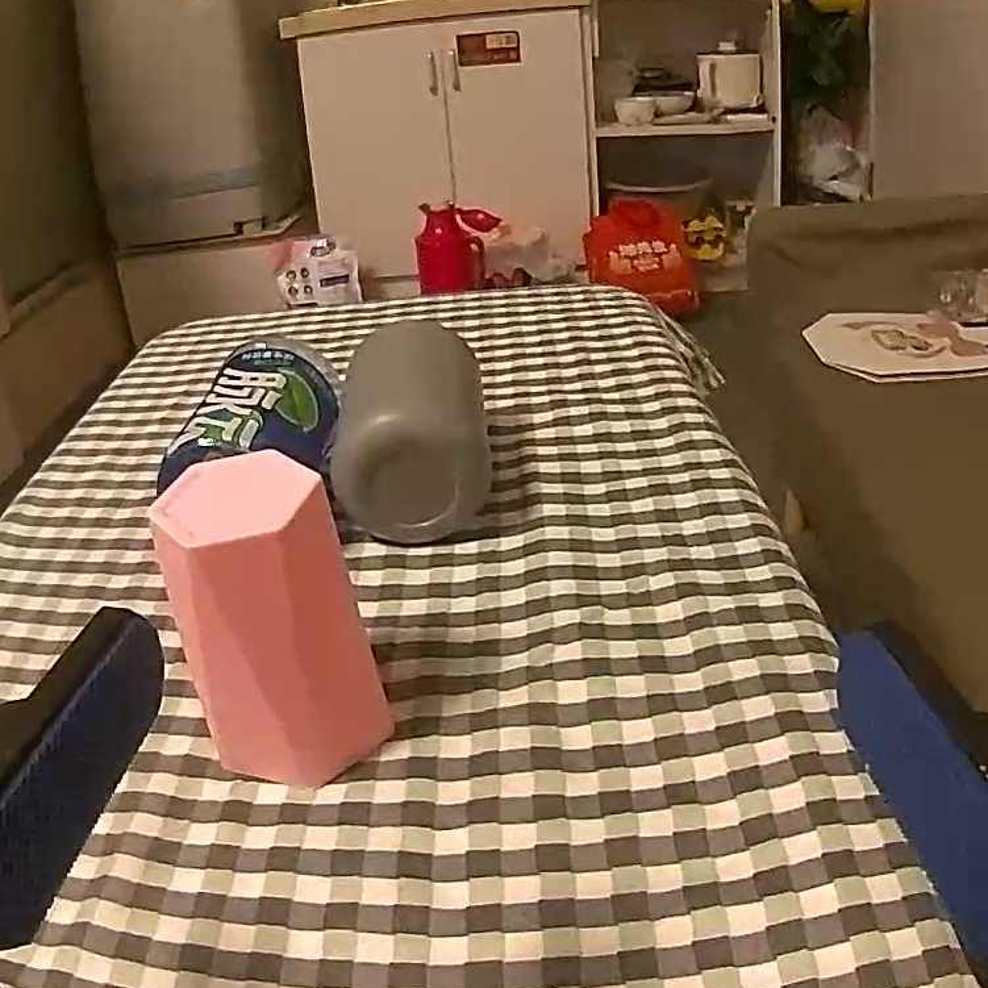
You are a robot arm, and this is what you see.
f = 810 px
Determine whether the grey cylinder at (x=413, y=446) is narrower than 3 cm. No.
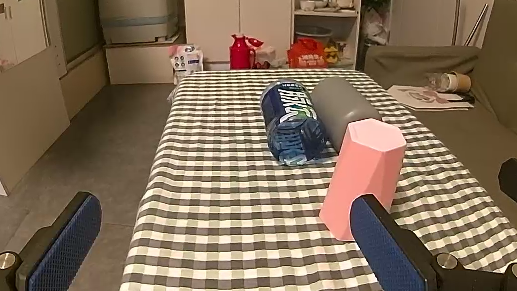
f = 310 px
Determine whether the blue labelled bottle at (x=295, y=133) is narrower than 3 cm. No.
